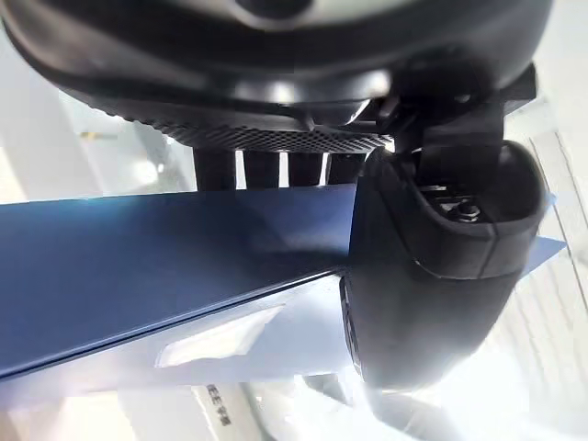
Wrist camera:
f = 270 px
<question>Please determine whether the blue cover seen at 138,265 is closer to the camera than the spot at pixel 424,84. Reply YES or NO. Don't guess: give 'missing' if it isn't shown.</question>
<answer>NO</answer>
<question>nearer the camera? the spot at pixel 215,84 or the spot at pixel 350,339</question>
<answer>the spot at pixel 215,84</answer>
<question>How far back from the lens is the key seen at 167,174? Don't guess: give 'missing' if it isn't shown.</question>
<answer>missing</answer>
